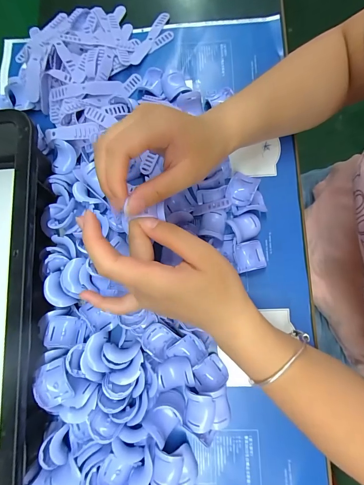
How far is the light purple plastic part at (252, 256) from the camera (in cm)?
31.3
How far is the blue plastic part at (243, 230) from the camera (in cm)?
30.9
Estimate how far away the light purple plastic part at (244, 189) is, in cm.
31.8
